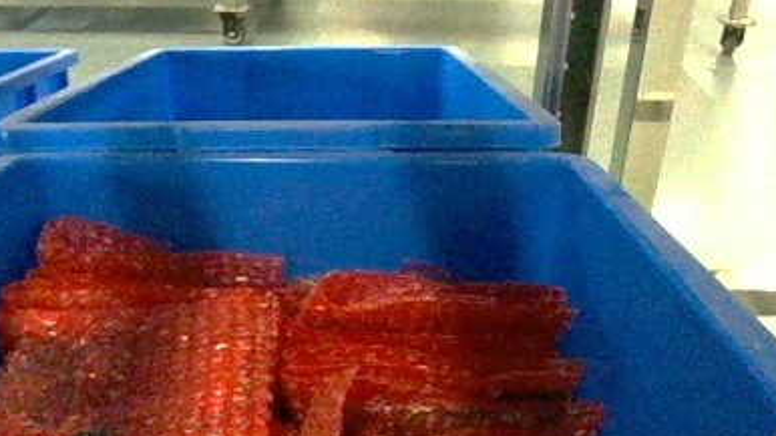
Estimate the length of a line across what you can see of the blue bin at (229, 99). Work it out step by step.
Real size ≈ 34.7 cm
Edges: (44, 101), (525, 97)
Apparent size = √((525 − 44)² + (101 − 97)²) = 481 px
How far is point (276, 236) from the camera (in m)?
0.490
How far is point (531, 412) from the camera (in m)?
0.381
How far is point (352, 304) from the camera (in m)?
0.396
